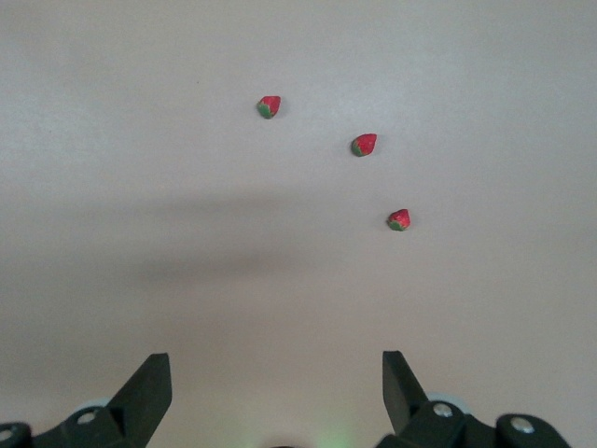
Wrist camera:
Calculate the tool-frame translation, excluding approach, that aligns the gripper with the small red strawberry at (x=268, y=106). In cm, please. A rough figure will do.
Jog 3 centimeters to the left and 19 centimeters up.
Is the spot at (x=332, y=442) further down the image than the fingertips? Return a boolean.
True.
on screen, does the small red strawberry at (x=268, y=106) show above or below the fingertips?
The small red strawberry at (x=268, y=106) appears above the fingertips in the frame.
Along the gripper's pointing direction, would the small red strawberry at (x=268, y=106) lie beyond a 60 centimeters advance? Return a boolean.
False
